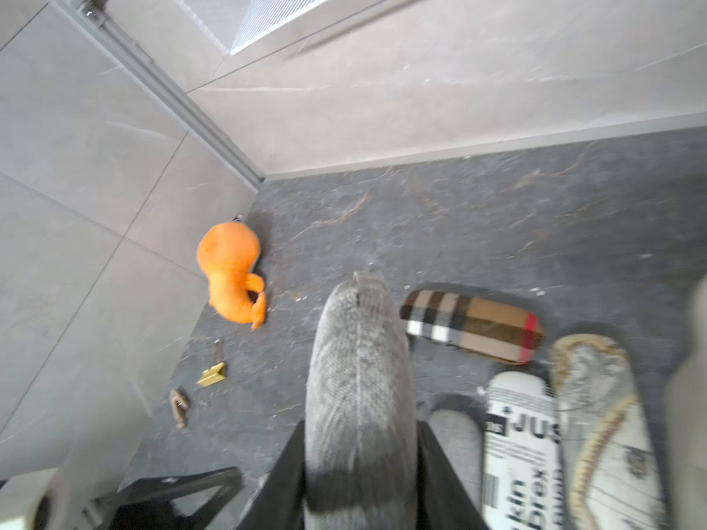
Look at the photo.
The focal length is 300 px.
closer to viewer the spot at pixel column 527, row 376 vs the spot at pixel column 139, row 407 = spot at pixel column 527, row 376
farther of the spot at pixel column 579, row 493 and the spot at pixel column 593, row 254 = spot at pixel column 593, row 254
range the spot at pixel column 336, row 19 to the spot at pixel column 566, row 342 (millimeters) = 466
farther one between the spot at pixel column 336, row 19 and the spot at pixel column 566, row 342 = spot at pixel column 336, row 19
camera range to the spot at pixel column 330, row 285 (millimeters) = 508
